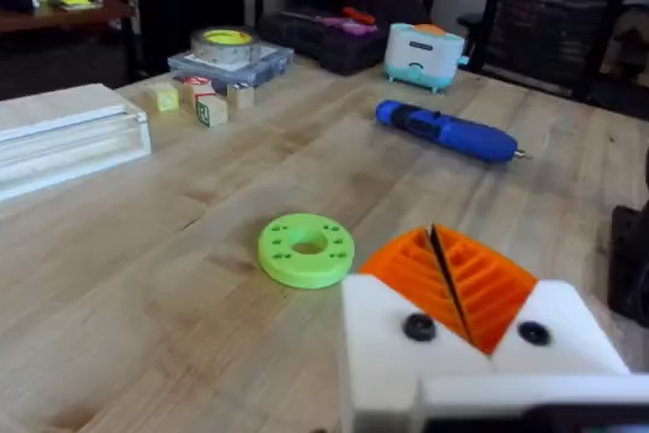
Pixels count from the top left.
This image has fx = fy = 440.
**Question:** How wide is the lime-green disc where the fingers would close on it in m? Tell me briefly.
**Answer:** It's about 0.085m across.

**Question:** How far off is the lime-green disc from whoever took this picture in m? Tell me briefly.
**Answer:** Depth: 0.424m.

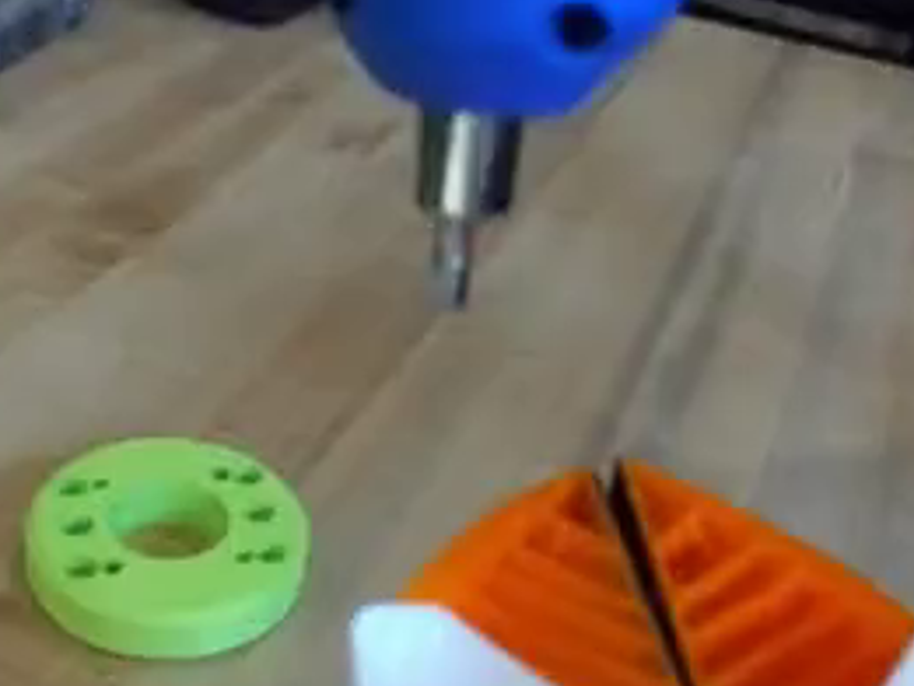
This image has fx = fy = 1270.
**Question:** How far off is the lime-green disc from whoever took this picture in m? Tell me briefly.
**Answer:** Depth: 0.416m.

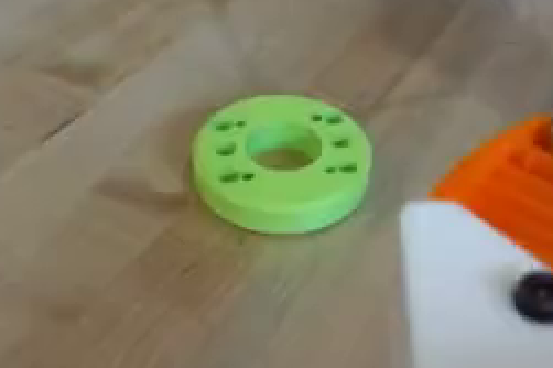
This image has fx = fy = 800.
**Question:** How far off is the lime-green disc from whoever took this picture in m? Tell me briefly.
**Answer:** Depth: 0.413m.

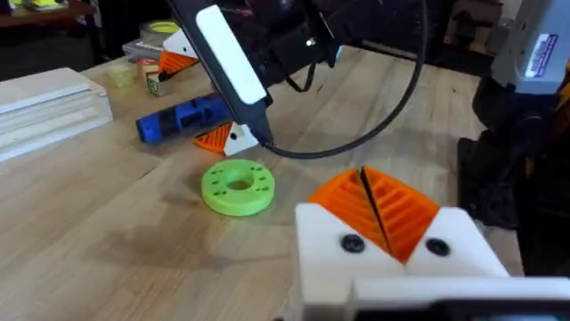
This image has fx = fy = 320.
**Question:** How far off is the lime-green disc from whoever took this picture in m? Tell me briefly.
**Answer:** Depth: 0.411m.

